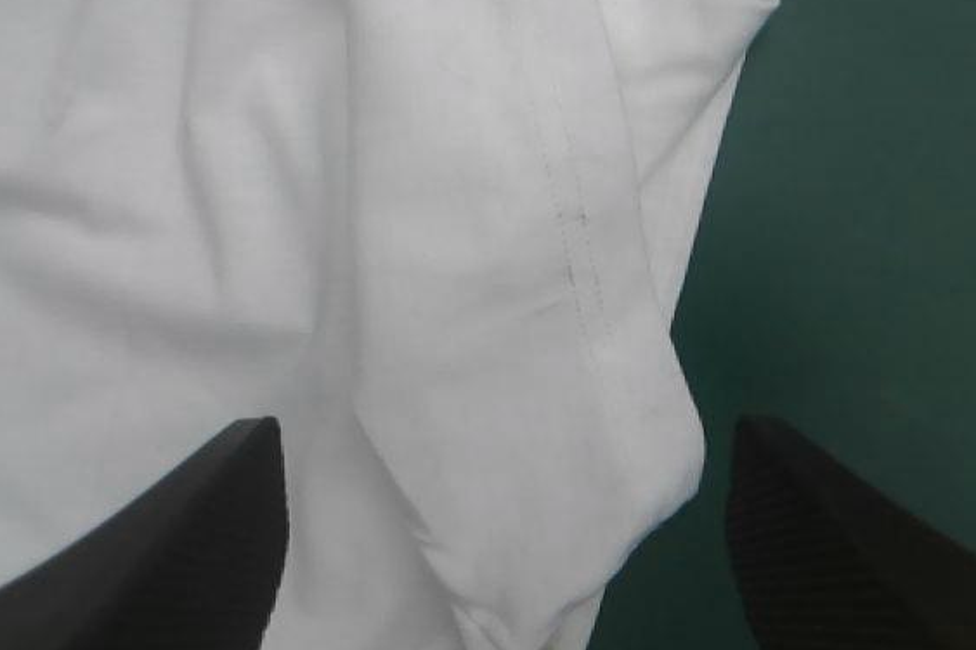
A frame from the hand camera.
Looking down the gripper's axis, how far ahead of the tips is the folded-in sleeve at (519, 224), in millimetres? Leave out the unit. 117
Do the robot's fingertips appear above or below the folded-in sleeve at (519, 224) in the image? below
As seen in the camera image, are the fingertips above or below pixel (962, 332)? below
